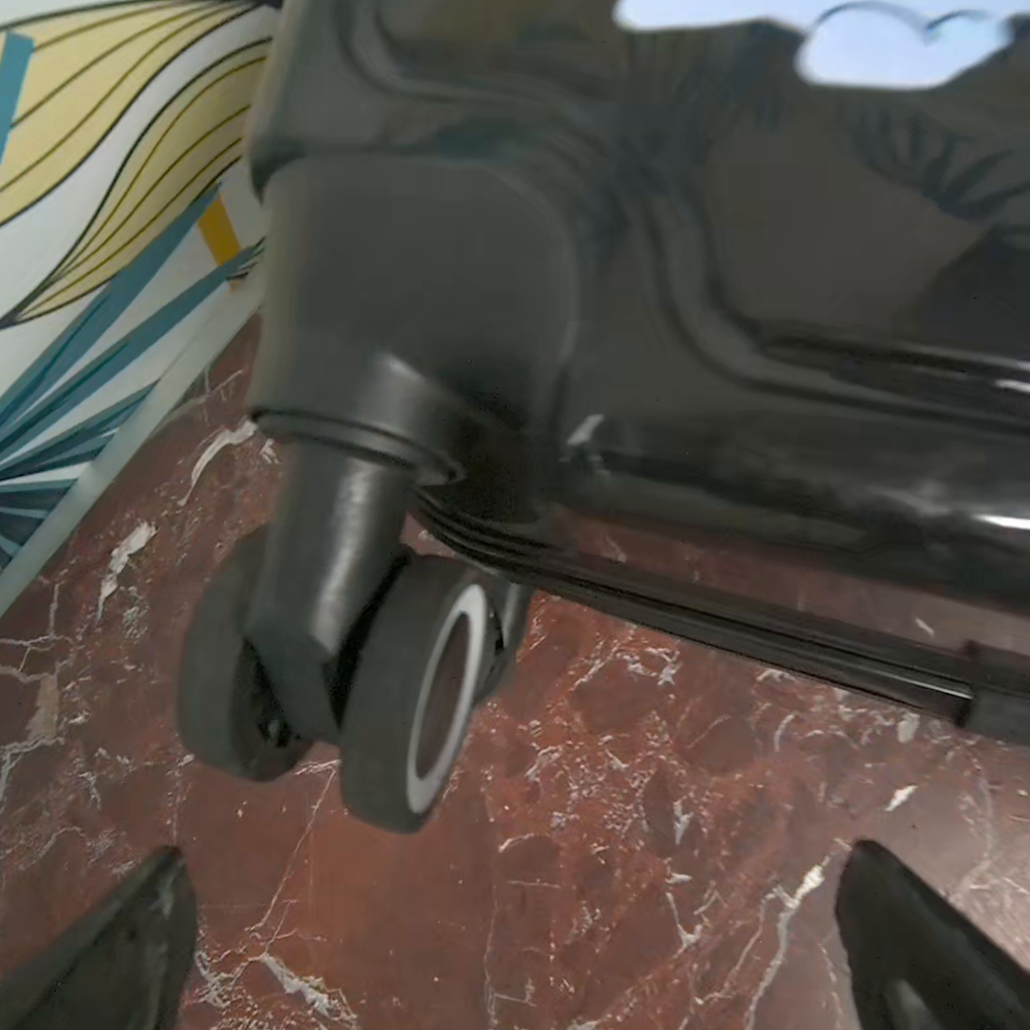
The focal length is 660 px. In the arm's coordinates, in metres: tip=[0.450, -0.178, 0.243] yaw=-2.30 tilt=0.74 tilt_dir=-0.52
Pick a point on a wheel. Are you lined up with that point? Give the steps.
Wheel: at (428, 645)
Where the gripper would land if lowered vertically: (602, 739)
Offset right in the image ≈ -0.015 m
Offset up in the image ≈ 0.030 m
Image right, in the arm's axes = (cos(yaw), sin(yaw)) = (cos(-2.30), sin(-2.30)) = (-0.666, -0.746)
Image up, in the arm's axes = (-sin(yaw), cos(yaw)) = (0.746, -0.666)
Move = offset right * image right + offset up * image up = -0.015 * (-0.666, -0.746) + 0.030 * (0.746, -0.666) = (0.032, -0.009) m
New position = tip + move = (0.450, -0.178) + (0.032, -0.009) = (0.482, -0.187) m
Distance to move = sqrt(0.032^2 + (-0.009)^2) = 0.033 m
Lined up (within 0.02 m)? 0.033 >= 0.02, so no
